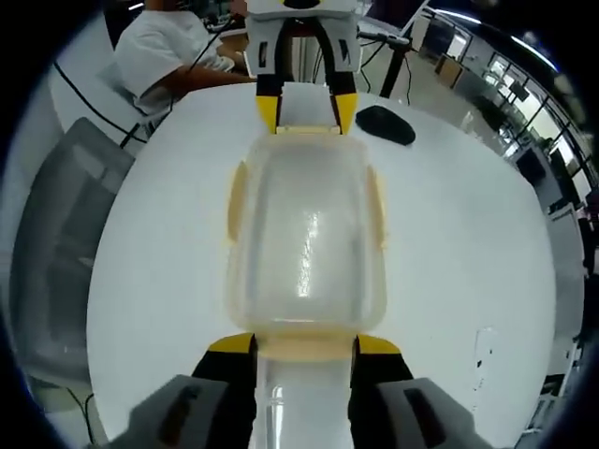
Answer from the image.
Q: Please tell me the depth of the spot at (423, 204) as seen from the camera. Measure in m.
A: 0.224
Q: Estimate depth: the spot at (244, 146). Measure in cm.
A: 24.5
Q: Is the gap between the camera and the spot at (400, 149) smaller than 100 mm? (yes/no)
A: no
